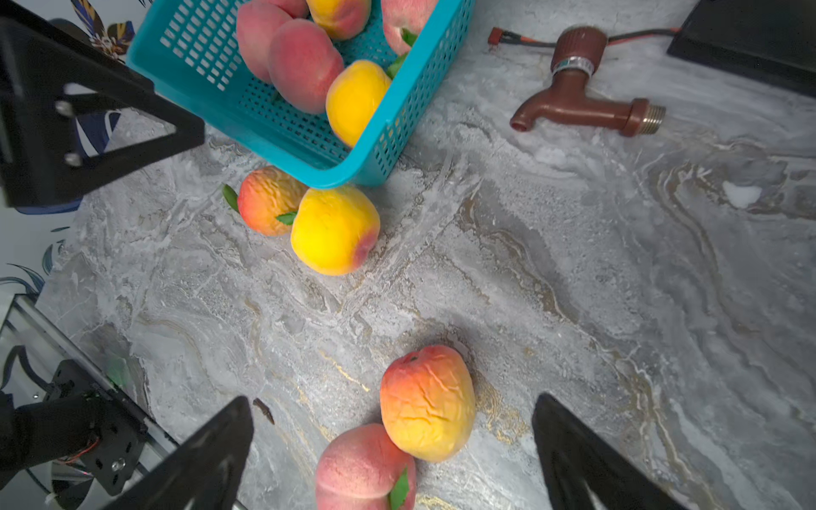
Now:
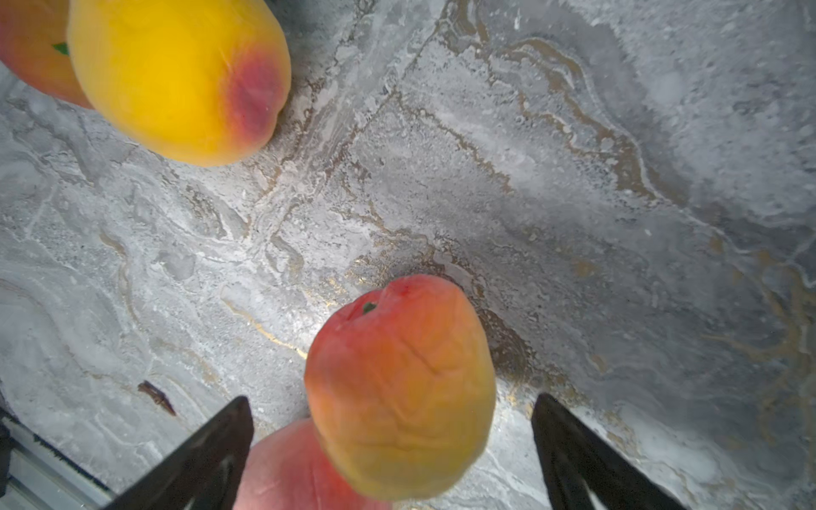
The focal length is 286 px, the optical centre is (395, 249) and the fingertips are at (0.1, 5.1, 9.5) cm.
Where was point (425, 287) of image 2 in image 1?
[443, 351]
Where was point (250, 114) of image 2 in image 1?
[361, 256]
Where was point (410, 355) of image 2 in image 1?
[435, 381]
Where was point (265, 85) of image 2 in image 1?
[369, 243]
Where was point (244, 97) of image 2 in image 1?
[360, 249]
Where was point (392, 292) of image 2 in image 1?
[426, 351]
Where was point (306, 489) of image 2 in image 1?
[377, 450]
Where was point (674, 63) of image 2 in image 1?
[567, 252]
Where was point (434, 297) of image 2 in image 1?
[448, 357]
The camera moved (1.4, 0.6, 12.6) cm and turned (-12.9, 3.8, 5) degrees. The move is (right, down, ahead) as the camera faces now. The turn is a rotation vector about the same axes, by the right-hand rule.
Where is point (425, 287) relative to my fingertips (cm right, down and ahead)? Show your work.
In image 1: (443, 351)
Lens distortion: small
Corrected for the turn = (443, 351) rotated by (12.9, -3.8, -5) degrees = (427, 279)
Disparity in y = 279 − 287 = -8 px, too small to triangulate
Depth ≈ 10.2 cm
Right of the camera = (x − centre x) × depth ÷ focal length = (425 − 395) × 10.2 ÷ 286 = 1.1 cm
Down from the camera = (y − centre y) × depth ÷ focal length = (287 − 249) × 10.2 ÷ 286 = 1.4 cm
From the fingertips = (right, down, depth) − fingertips = (1.1, 1.4, 10.2) − (0.1, 5.1, 9.5) = (1.0, -3.7, 0.7) cm
Between the fingers? no
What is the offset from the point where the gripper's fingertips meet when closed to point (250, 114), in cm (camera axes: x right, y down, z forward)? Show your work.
In image 1: (361, 256)
Lens distortion: small
Corrected for the turn = (361, 256) rotated by (12.9, -3.8, -5) degrees = (339, 195)
Disparity in x = 339 − 250 = 89 px
Pixels from centre = 339 − 395 = -56 px
Depth = (focal length × move right − pixels from centre × move ahead) ÷ disparity = (286 × 1.4 − (-56) × 12.6) ÷ 89 = (400.4 − (-705.6)) ÷ 89 = 1106 ÷ 89 = 12.4 cm
Right of the camera ≈ -6.3 cm
Down from the camera ≈ -5.5 cm
From the fingertips = (right, down, depth) − fingertips = (-6.3, -5.5, 12.4) − (0.1, 5.1, 9.5) = (-6.4, -10.6, 2.9) cm
Between the fingers? no
